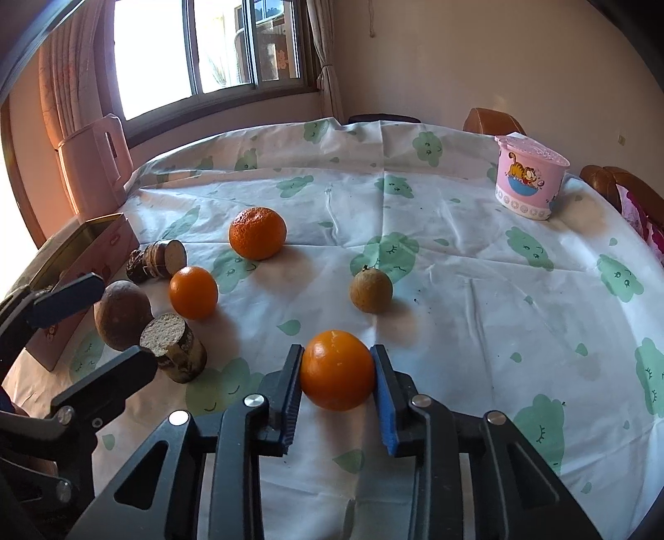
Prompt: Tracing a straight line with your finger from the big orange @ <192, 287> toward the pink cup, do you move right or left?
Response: right

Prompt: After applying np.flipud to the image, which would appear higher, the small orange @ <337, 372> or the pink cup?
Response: the small orange

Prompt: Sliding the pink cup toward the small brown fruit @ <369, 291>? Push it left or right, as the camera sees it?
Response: left

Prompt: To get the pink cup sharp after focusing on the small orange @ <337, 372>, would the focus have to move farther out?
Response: yes

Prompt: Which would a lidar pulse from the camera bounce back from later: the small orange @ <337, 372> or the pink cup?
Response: the pink cup

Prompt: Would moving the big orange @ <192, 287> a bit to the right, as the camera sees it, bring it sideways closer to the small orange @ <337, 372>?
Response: yes

